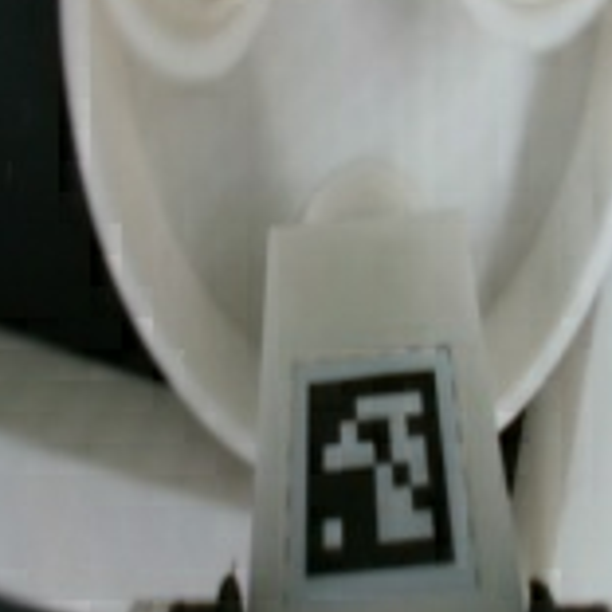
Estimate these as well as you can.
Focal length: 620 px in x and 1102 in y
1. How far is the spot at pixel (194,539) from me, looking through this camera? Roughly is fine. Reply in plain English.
Somewhere near 13 cm.
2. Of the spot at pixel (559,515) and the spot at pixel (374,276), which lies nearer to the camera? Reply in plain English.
The spot at pixel (374,276), I think.
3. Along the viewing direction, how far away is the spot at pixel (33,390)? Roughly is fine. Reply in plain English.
The depth is 14 cm.
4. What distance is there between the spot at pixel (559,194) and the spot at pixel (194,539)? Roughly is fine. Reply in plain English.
It comes to 9 cm.
